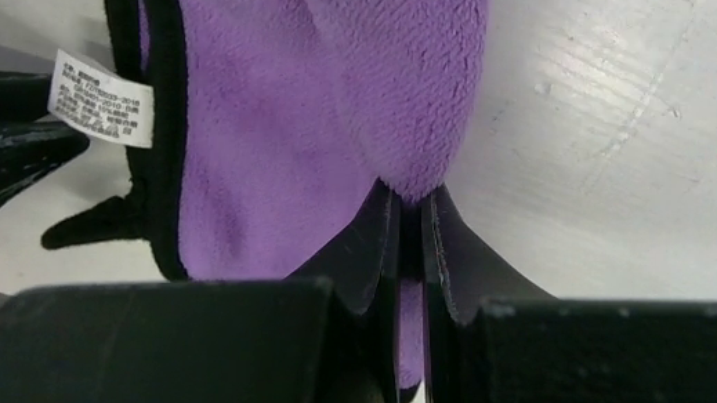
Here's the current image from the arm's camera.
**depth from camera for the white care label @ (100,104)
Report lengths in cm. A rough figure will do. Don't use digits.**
Sixteen centimetres

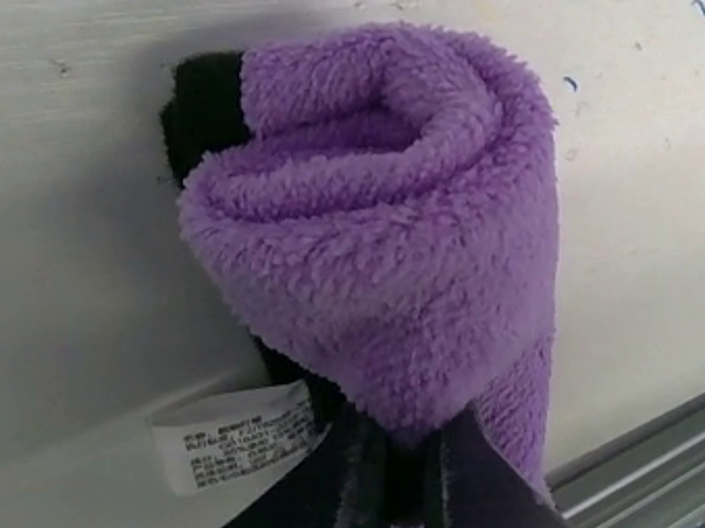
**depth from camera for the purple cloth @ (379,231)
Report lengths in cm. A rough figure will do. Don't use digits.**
Nine centimetres

